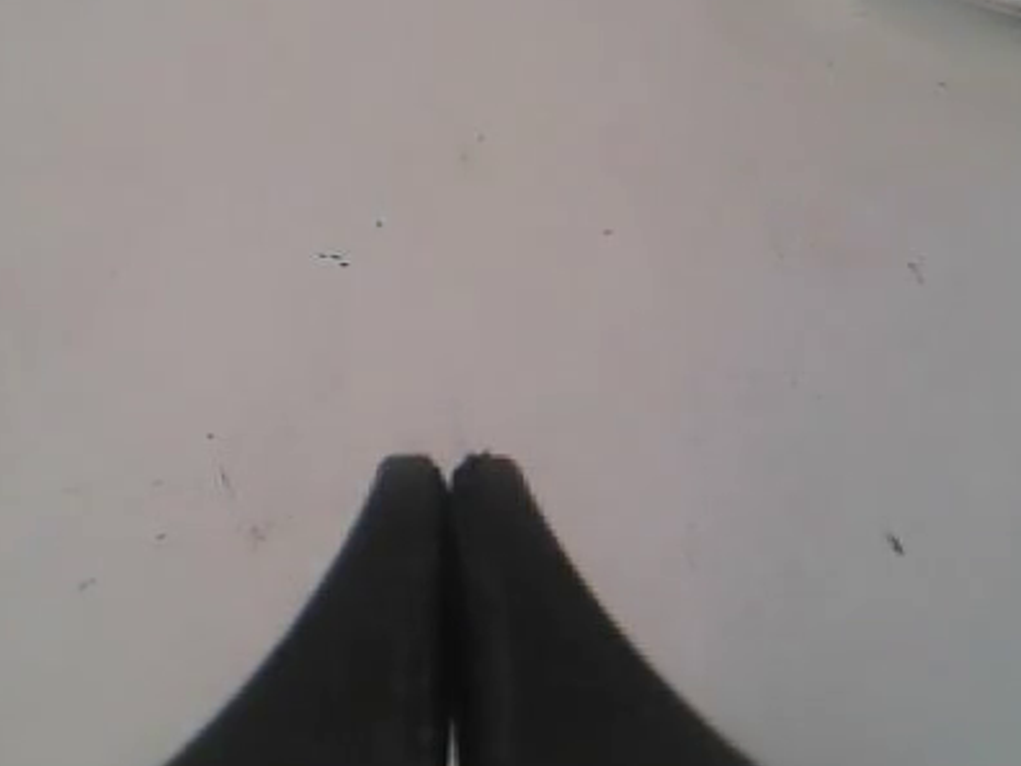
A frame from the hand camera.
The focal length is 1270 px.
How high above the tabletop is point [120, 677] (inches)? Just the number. 0.0
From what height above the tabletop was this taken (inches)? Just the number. 9.5
